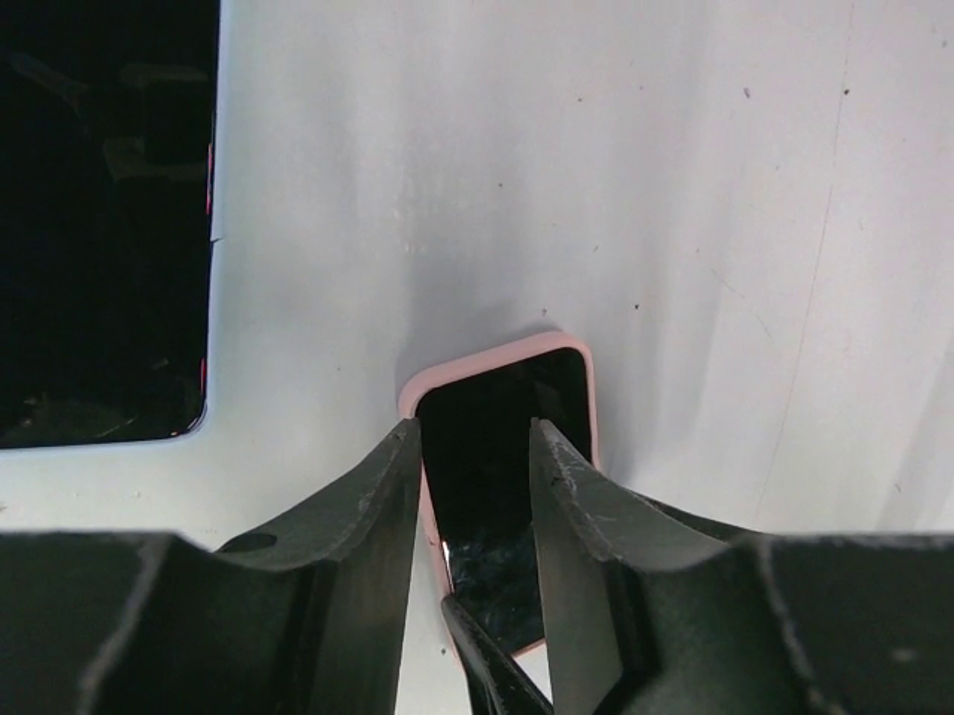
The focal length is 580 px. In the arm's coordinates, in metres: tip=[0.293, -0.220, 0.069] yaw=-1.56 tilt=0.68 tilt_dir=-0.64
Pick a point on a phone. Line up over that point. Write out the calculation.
Phone: pixel (474, 402)
Going straight down, the gripper lands at: (397, 356)
Gap right in the picture ≈ 0.025 m
Gap up in the picture ≈ -0.019 m
Picture right, in the arm's axes = (cos(yaw), sin(yaw)) = (cos(-1.56), sin(-1.56)) = (0.011, -1.000)
Picture up, in the arm's axes = (-sin(yaw), cos(yaw)) = (1.000, 0.011)
Move = gap right × picture right + gap up × picture up = 0.025 × (0.011, -1.000) + (-0.019) × (1.000, 0.011) = (-0.019, -0.025) m
New position = tip + move = (0.293, -0.220) + (-0.019, -0.025) = (0.274, -0.245) m
Distance to move = √((-0.019)² + (-0.025)²) = 0.031 m
Already lined up (within 0.02 m)? 0.031 ≥ 0.02, so no
